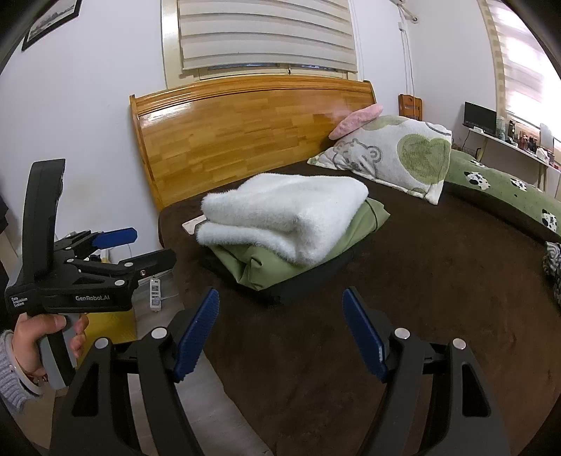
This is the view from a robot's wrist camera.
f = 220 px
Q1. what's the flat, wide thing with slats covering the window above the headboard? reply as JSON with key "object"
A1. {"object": "window blind"}

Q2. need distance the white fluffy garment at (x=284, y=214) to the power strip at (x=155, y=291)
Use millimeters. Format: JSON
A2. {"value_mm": 958}

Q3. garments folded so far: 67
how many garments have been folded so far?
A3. 67 garments have been folded so far.

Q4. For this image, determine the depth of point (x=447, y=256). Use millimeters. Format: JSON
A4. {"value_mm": 419}

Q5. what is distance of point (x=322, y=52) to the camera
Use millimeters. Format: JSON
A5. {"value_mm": 940}

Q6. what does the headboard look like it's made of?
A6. The headboard looks like it's made of wood.

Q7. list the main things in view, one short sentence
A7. I can see a bed with a headboard, a bunched white garment on green fabric, pillows, window blinds, a desk with a monitor, a hand holding a device, and black and blue gripper parts.

